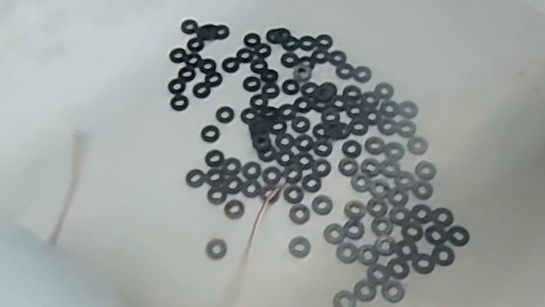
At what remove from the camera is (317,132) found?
0.996 ft

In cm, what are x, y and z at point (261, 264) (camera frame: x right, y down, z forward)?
(-0.5, 5.6, 27.3)

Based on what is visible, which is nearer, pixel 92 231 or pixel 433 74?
pixel 92 231

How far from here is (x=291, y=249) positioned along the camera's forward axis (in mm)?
275

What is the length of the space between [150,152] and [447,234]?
16.3 cm

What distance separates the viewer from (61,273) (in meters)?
0.196

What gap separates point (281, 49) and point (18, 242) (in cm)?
18.6

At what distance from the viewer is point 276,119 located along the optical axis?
308mm

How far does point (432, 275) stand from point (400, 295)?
0.73 inches

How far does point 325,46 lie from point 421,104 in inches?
2.65

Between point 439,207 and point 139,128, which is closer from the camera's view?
point 439,207

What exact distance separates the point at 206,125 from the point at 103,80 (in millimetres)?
71

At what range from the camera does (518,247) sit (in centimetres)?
26.7

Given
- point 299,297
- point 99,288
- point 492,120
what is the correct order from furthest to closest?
point 492,120 → point 299,297 → point 99,288

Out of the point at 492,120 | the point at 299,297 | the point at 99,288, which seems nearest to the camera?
the point at 99,288

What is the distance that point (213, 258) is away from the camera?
27.5 centimetres

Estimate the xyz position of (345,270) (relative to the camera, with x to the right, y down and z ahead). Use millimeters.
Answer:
(36, 58, 269)

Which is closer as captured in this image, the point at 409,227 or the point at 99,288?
the point at 99,288

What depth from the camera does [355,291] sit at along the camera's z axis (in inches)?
10.41

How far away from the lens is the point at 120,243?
276mm

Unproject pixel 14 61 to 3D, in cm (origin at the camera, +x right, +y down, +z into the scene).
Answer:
(-15.8, -5.7, 33.4)

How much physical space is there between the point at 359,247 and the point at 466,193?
6.3 centimetres

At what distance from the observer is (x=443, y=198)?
28.2cm
